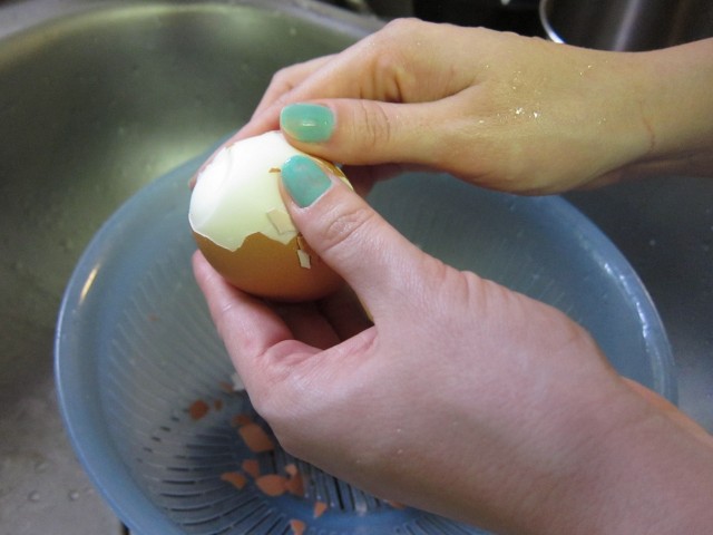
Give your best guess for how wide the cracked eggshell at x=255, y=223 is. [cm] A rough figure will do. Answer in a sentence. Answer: My estimate is 4 cm.
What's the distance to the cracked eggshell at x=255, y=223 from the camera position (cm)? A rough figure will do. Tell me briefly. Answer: Estimated at 27 cm.
